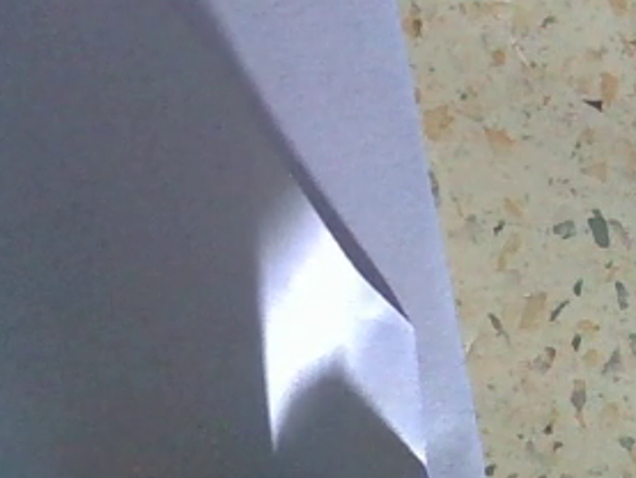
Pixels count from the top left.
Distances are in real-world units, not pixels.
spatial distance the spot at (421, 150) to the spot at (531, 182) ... 2 centimetres.
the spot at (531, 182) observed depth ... 11 centimetres.
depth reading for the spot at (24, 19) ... 8 centimetres.
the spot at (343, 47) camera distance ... 10 centimetres.
